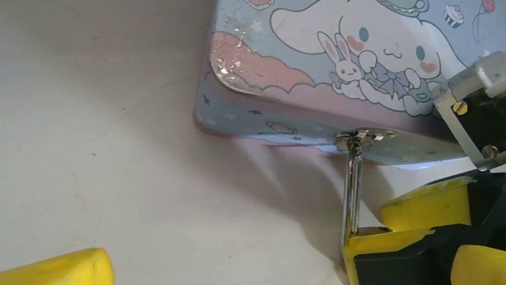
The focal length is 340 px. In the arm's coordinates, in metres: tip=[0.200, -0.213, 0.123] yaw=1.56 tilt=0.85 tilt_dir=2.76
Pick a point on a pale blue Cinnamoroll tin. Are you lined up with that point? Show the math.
Pale blue Cinnamoroll tin: at (344, 35)
Where the gripper would land if lowered straight down: (211, 254)
Error right in the picture ≈ 0.044 m
Error up in the picture ≈ 0.100 m
Picture right, in the arm's axes = (cos(yaw), sin(yaw)) = (cos(1.56), sin(1.56)) = (0.011, 1.000)
Picture up, in the arm's axes = (-sin(yaw), cos(yaw)) = (-1.000, 0.011)
Move = error right × picture right + error up × picture up = 0.044 × (0.011, 1.000) + 0.100 × (-1.000, 0.011) = (-0.100, 0.045) m
Target = tip + move = (0.200, -0.213) + (-0.100, 0.045) = (0.100, -0.168) m
Distance to move = √((-0.100)² + 0.045²) = 0.110 m
Lined up (within 0.02 m)? 0.110 ≥ 0.02, so no
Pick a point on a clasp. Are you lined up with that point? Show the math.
Clasp: at (363, 137)
Where the gripper would land if lowered straight down: (211, 254)
Error right in the picture ≈ 0.064 m
Error up in the picture ≈ 0.057 m
Picture right, in the arm's axes = (cos(yaw), sin(yaw)) = (cos(1.56), sin(1.56)) = (0.011, 1.000)
Picture up, in the arm's axes = (-sin(yaw), cos(yaw)) = (-1.000, 0.011)
Move = error right × picture right + error up × picture up = 0.064 × (0.011, 1.000) + 0.057 × (-1.000, 0.011) = (-0.056, 0.065) m
Target = tip + move = (0.200, -0.213) + (-0.056, 0.065) = (0.144, -0.148) m
Distance to move = √((-0.056)² + 0.065²) = 0.086 m
Lined up (within 0.02 m)? 0.086 ≥ 0.02, so no
